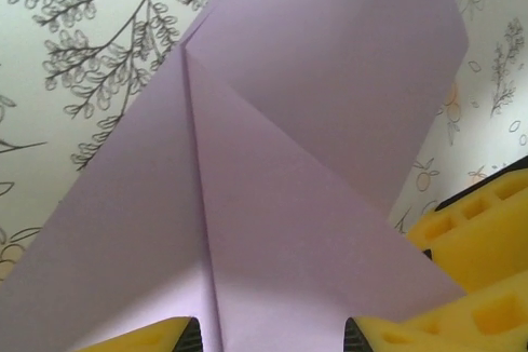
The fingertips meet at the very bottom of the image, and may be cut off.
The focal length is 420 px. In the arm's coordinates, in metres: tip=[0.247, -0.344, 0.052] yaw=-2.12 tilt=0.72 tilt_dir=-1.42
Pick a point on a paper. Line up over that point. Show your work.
Paper: pixel (306, 143)
Spot straight below the gripper: (204, 298)
Error right in the image ≈ 0.037 m
Error up in the image ≈ 0.046 m
Image right, in the arm's axes = (cos(yaw), sin(yaw)) = (cos(-2.12), sin(-2.12)) = (-0.522, -0.853)
Image up, in the arm's axes = (-sin(yaw), cos(yaw)) = (0.853, -0.522)
Move = error right · image right + error up · image up = 0.037 · (-0.522, -0.853) + 0.046 · (0.853, -0.522) = (0.020, -0.056) m
Target = tip + move = (0.247, -0.344) + (0.020, -0.056) = (0.267, -0.400) m
Distance to move = √(0.020² + (-0.056)²) = 0.059 m
Lined up before the move (within 0.02 m)? 0.059 ≥ 0.02, so no
